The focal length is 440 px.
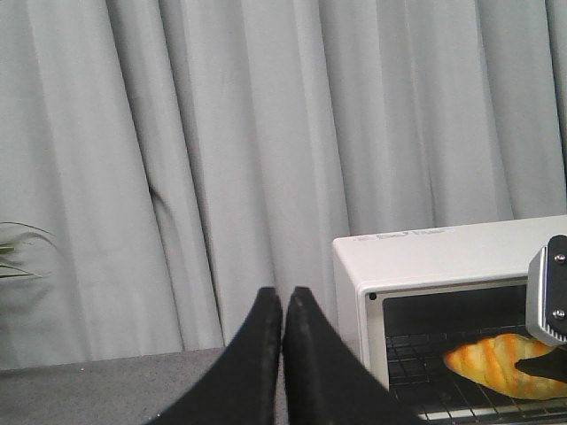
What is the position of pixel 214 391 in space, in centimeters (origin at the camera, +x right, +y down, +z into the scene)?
(-1.1, 3.0, 6.7)

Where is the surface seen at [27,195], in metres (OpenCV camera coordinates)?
(-0.426, 0.001, 0.732)

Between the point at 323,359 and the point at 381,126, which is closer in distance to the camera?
the point at 323,359

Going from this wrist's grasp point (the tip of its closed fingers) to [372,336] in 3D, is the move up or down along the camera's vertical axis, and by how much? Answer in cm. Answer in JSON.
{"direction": "down", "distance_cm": 11.5}

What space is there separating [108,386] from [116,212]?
0.912ft

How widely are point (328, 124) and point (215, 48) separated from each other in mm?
222

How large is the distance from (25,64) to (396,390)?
74.4cm

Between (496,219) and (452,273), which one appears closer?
(452,273)

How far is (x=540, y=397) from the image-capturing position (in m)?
0.43

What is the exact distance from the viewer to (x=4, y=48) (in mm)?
711

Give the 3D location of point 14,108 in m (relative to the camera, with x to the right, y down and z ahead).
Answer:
(-0.441, -0.142, 0.723)

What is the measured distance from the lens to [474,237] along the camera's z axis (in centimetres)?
57.5

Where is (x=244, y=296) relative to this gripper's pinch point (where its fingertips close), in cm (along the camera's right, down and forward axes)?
(-6.8, 14.5, 65.0)

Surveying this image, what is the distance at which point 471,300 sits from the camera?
551 millimetres

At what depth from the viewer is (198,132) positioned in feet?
2.38

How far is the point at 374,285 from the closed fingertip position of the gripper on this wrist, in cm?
34.8

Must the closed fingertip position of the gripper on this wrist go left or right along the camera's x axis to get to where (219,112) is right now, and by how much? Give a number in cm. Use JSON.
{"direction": "left", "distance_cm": 10.7}

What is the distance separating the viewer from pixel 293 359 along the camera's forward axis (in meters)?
0.09

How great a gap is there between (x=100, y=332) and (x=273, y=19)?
0.62 m

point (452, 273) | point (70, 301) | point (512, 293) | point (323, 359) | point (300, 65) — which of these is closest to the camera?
point (323, 359)

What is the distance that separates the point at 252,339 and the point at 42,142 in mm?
777

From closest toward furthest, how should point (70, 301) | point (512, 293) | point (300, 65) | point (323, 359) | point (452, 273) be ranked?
point (323, 359)
point (452, 273)
point (512, 293)
point (300, 65)
point (70, 301)

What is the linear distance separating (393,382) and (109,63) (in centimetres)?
63.1

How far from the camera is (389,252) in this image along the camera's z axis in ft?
1.80

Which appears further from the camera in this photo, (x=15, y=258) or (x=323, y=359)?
(x=15, y=258)

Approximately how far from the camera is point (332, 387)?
6.9 centimetres

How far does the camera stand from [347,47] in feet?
2.42
